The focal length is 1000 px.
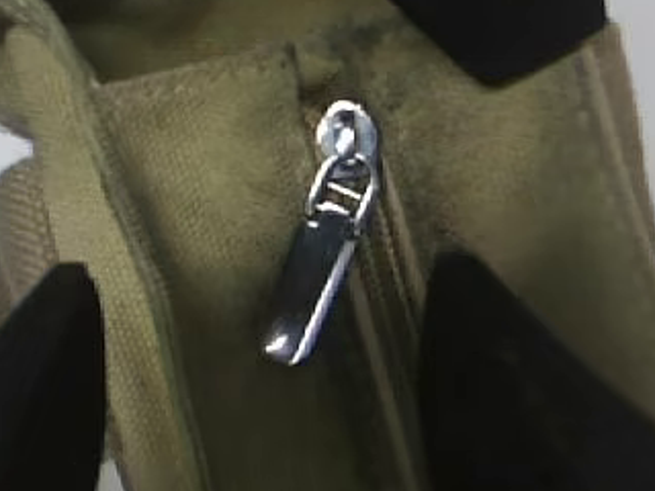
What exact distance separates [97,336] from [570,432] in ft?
0.179

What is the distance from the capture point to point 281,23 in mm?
155

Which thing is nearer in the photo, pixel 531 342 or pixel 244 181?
pixel 531 342

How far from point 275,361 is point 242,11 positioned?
54mm

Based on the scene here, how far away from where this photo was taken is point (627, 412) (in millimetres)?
89

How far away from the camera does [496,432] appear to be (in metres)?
0.095

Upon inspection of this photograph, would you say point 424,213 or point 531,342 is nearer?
point 531,342

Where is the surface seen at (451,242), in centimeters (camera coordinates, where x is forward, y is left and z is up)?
(15.0, -1.8, 0.1)

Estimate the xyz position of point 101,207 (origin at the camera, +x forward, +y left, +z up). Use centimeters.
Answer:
(14.1, 3.2, 0.5)

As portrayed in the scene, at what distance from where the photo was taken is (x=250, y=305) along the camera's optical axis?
0.478ft

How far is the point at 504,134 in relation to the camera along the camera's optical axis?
0.150m

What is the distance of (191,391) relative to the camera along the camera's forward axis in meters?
0.143

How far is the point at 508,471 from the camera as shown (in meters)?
0.092

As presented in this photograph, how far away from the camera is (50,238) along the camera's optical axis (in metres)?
0.152

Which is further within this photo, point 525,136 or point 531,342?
point 525,136

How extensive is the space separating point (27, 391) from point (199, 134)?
2.38 inches

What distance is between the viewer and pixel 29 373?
0.297 ft

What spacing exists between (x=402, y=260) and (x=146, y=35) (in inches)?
2.08

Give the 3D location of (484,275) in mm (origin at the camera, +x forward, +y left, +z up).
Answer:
(113, -17, -3)

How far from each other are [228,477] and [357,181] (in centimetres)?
4.6

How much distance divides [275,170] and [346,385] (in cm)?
3.5
